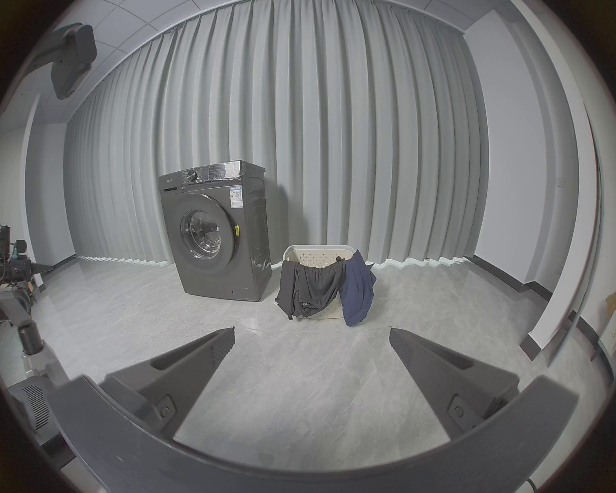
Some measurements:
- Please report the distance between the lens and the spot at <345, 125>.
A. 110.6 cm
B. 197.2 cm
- A. 110.6 cm
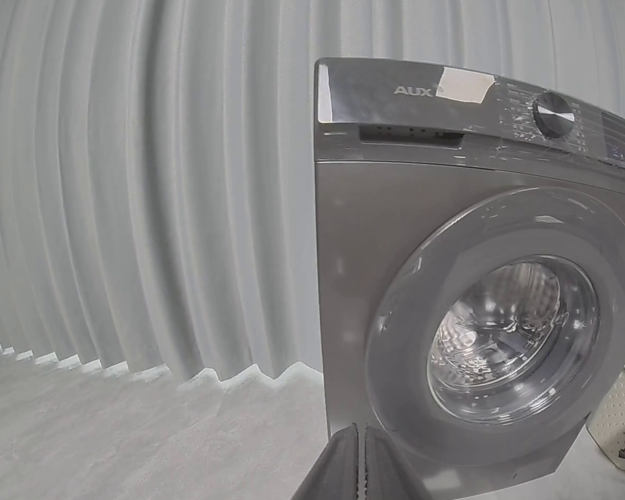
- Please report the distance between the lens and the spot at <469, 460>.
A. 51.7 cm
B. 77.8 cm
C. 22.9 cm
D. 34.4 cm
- D. 34.4 cm
